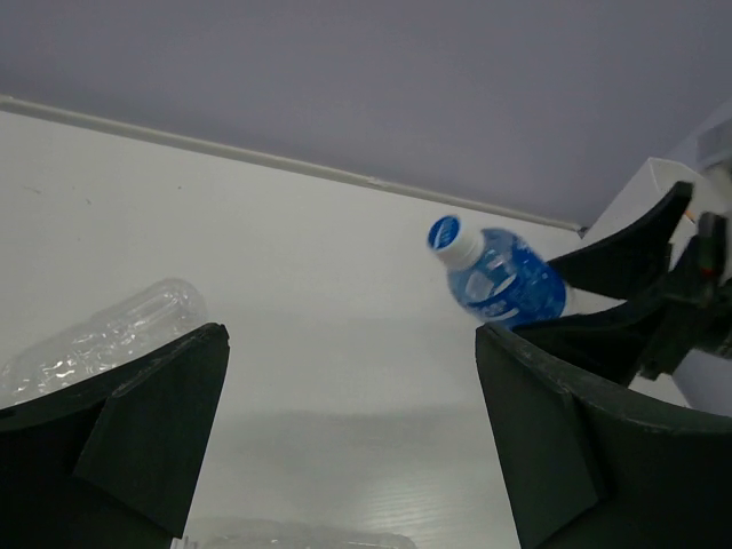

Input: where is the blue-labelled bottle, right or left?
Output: Right
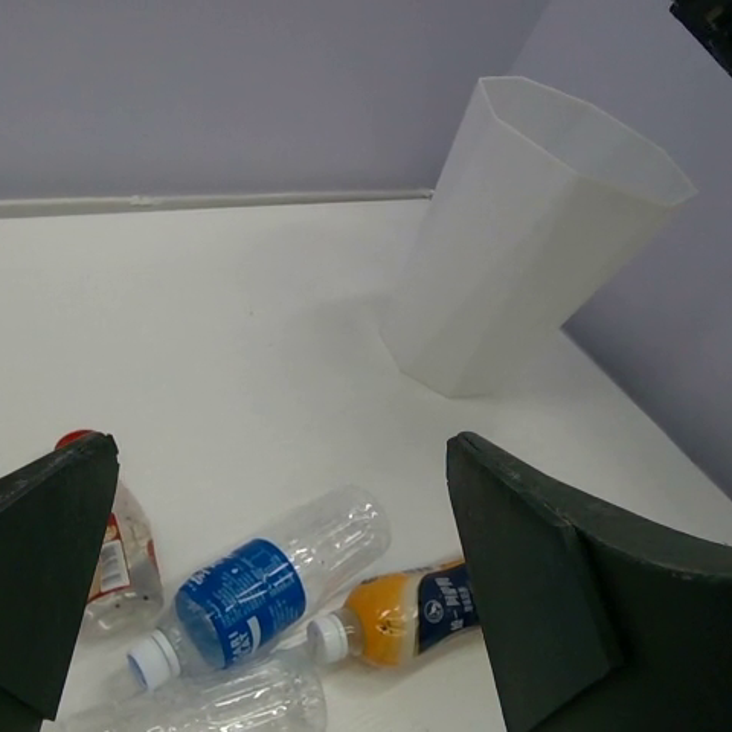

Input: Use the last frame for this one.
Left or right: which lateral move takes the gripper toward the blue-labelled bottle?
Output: Left
